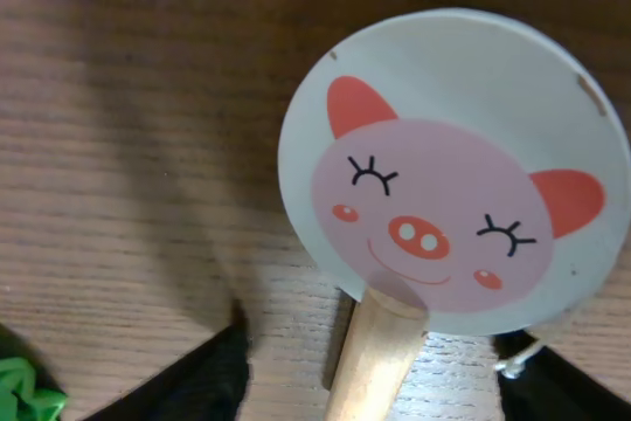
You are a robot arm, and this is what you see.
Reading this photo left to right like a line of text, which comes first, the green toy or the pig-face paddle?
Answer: The green toy.
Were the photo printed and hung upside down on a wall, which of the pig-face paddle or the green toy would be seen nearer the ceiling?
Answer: The green toy.
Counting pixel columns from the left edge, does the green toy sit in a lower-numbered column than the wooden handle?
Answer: Yes.
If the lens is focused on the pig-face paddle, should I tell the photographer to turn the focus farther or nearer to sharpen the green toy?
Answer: Farther.
